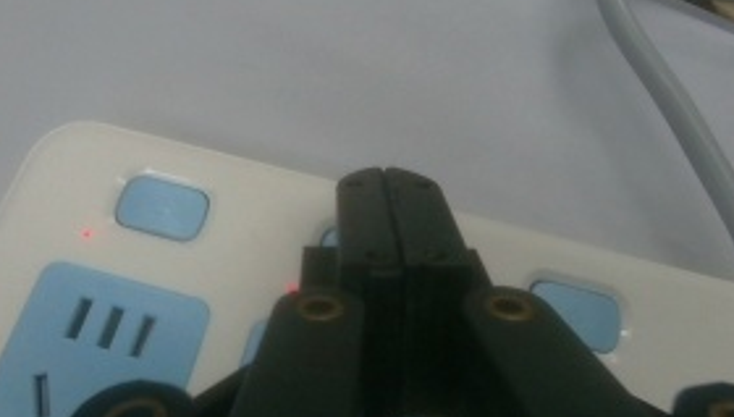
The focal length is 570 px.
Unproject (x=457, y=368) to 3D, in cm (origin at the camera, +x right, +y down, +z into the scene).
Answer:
(1.2, 2.1, 7.7)

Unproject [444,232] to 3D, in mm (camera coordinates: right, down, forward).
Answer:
(11, 3, 86)

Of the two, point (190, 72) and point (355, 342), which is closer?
point (355, 342)

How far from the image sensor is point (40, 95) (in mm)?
153

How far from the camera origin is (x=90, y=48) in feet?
0.53

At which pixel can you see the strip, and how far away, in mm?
(93, 258), 108 mm

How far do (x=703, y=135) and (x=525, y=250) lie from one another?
0.06m

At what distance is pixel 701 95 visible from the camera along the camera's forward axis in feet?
0.57

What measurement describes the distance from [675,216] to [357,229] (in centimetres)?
11.2

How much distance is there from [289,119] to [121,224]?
61 millimetres

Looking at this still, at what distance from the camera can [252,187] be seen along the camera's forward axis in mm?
117

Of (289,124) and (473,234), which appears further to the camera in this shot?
(289,124)

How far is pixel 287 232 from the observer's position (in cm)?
11.4

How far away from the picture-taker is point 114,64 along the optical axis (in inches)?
6.25

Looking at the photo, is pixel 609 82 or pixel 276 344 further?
pixel 609 82

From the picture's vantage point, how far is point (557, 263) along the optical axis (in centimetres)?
11.8

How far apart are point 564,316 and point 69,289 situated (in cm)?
9.5

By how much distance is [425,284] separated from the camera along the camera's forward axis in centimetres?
7.8
